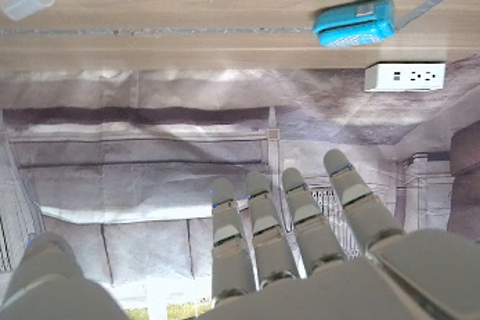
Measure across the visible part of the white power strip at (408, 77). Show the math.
Actual size ≈ 15.3 cm
Opposite edges: (365, 77), (444, 77)
Apparent size = 444 − 365 = 79 px
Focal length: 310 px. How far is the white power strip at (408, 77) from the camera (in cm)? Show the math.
Depth = focal length × actual size / apparent size = 310 × 15.3 / 79 = 60.0 cm
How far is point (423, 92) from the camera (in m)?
0.691
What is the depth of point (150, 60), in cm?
59.0
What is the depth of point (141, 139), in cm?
68.3
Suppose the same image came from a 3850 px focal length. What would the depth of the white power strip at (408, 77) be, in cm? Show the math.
Depth = focal length × actual size / apparent size = 3850 × 15.3 / 79 = 745.6 cm
